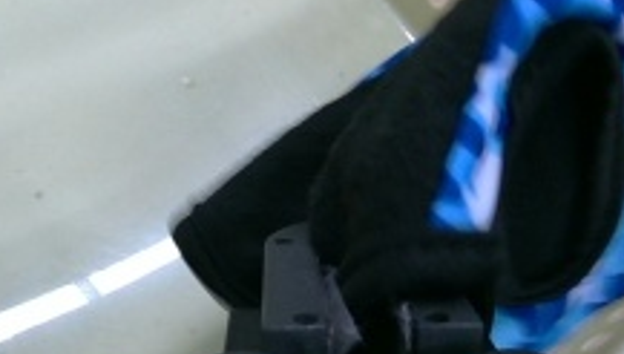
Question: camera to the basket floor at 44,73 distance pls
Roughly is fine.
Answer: 0.19 m

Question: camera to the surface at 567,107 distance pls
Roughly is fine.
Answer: 0.10 m

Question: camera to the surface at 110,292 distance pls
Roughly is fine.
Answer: 0.17 m

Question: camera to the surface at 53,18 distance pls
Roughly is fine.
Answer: 0.20 m

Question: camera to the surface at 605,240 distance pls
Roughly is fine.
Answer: 0.10 m

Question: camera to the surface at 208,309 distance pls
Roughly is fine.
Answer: 0.17 m

